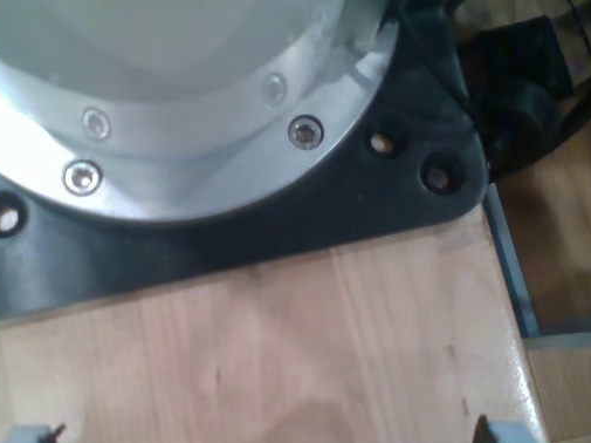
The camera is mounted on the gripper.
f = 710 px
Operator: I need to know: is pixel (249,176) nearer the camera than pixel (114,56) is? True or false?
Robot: False
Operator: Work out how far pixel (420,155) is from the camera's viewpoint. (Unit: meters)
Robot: 0.187 m
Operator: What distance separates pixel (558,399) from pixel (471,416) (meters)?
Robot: 0.825 m
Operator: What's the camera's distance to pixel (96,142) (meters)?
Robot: 0.166 m
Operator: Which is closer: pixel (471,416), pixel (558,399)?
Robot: Pixel (471,416)
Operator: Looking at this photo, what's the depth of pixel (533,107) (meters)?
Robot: 0.189 m
